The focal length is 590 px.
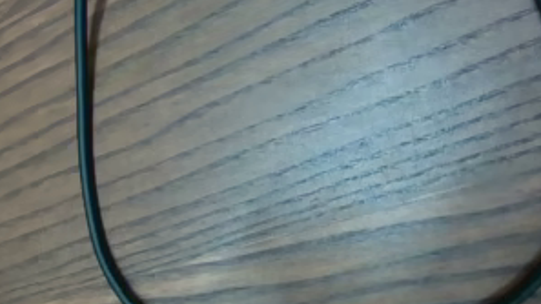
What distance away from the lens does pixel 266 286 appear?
19.7 centimetres

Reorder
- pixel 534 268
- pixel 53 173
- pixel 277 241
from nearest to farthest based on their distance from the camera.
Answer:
pixel 534 268 → pixel 277 241 → pixel 53 173

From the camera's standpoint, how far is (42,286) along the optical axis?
22.0cm

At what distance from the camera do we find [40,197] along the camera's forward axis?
222mm

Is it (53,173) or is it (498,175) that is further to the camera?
(53,173)

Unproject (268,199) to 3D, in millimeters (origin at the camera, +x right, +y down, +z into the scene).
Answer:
(-1, 16, 199)

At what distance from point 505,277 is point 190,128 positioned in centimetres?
11.0

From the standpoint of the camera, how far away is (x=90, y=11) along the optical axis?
220 millimetres

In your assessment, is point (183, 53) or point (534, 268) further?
point (183, 53)

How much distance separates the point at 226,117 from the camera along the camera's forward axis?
204 millimetres

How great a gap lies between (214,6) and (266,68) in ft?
0.097

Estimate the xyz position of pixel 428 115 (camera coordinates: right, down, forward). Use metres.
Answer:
(0.048, -0.011, 0.187)

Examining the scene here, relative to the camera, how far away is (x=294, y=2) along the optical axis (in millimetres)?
200

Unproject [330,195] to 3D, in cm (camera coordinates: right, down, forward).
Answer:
(1.9, 1.4, 19.4)

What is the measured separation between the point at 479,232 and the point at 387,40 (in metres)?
0.065

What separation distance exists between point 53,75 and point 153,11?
48mm

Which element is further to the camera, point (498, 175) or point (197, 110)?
point (197, 110)

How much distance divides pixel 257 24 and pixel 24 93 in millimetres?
97

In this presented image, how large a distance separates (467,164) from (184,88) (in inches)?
3.77

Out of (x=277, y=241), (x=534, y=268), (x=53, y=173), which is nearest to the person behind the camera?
(x=534, y=268)

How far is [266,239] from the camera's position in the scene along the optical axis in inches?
7.81

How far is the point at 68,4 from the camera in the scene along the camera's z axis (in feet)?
0.732

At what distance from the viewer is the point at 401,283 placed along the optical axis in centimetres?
18.7
